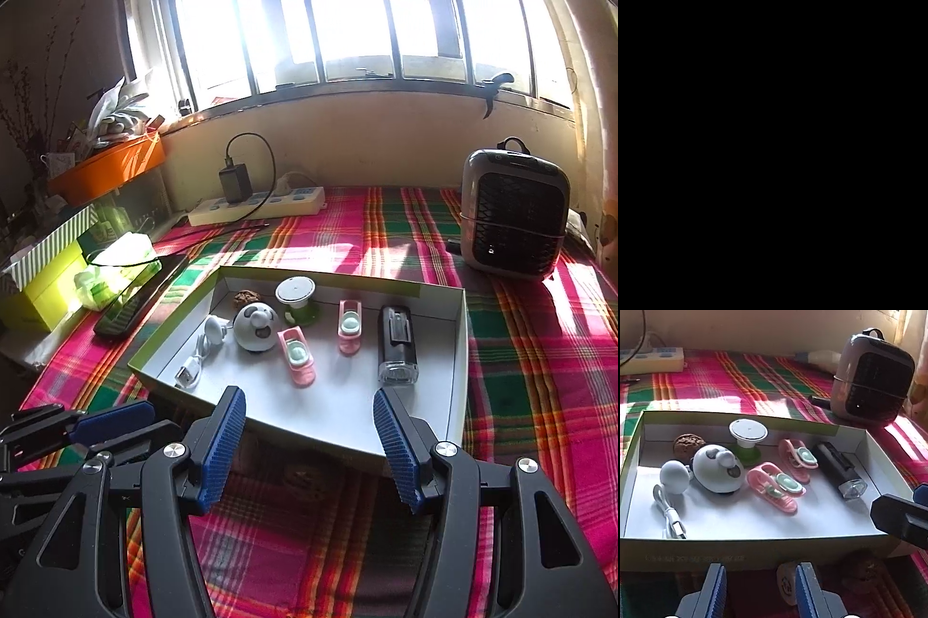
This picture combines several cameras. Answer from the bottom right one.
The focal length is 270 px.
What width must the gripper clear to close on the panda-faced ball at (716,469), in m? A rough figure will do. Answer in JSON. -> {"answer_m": 0.04}
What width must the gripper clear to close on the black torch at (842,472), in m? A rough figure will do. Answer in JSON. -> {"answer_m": 0.03}
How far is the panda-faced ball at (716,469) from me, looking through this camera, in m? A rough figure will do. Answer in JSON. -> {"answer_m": 0.21}
